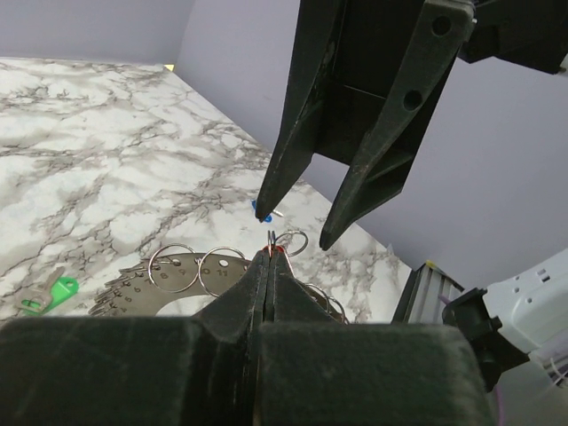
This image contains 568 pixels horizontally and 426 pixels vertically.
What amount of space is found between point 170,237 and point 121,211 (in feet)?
0.221

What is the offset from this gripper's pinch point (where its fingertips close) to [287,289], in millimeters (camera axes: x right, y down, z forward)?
(7, 2, -49)

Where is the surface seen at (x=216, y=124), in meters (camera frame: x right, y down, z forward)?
(-0.143, -0.191, 0.715)

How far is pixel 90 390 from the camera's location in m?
0.030

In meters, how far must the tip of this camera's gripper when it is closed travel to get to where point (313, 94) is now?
0.091

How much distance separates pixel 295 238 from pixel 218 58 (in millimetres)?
482

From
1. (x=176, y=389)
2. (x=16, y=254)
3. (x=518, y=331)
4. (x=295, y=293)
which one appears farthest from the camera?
(x=518, y=331)

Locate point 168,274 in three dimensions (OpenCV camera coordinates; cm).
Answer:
(-13.3, 6.5, 39.1)

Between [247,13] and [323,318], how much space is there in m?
0.786

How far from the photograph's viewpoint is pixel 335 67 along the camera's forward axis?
0.631ft

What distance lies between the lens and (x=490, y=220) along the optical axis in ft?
2.096

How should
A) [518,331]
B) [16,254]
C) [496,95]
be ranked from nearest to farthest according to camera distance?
1. [16,254]
2. [518,331]
3. [496,95]

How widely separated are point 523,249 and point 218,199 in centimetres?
55.3

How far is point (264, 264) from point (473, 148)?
0.607m

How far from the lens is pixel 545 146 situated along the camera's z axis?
0.561 meters

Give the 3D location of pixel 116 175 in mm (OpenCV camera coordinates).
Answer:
(-229, -57, 466)

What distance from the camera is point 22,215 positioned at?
35.7 centimetres

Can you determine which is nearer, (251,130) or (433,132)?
(433,132)

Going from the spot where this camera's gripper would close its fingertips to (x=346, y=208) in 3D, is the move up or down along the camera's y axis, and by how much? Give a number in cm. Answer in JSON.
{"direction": "up", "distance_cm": 2.3}

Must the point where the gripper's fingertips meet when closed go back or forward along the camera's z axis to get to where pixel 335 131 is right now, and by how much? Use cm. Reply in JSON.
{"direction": "forward", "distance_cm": 6.7}

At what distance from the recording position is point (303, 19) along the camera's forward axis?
0.172m

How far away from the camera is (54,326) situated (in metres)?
0.034

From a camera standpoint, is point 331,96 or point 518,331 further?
point 518,331

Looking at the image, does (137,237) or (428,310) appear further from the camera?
(428,310)

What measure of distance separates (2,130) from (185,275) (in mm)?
294

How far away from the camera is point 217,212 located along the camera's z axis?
0.515m

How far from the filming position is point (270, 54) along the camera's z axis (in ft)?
2.377
